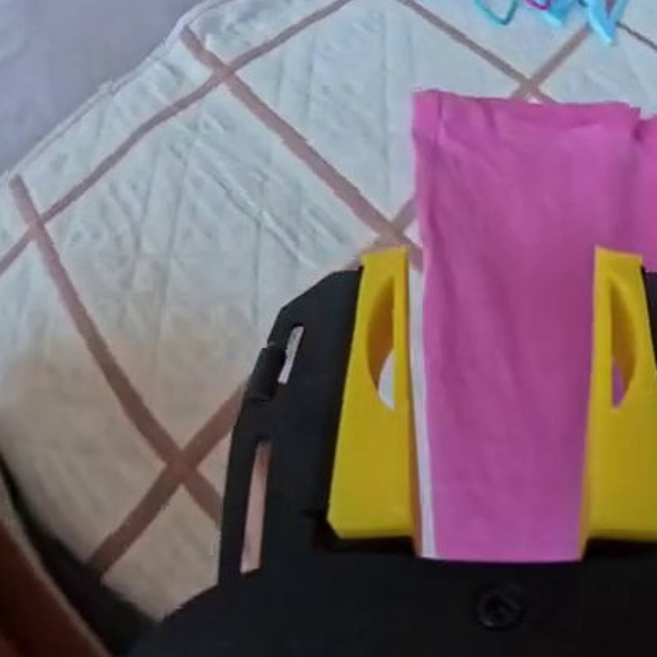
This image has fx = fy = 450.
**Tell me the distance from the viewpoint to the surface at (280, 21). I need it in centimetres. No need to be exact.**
41 centimetres.

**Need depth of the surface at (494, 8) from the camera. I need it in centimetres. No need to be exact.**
41 centimetres.

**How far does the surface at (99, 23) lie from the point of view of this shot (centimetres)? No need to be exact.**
It's about 44 centimetres away.

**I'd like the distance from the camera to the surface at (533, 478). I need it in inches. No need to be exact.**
It's about 10 inches away.

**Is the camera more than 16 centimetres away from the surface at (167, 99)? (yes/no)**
Yes

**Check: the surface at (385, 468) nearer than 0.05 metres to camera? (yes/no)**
No

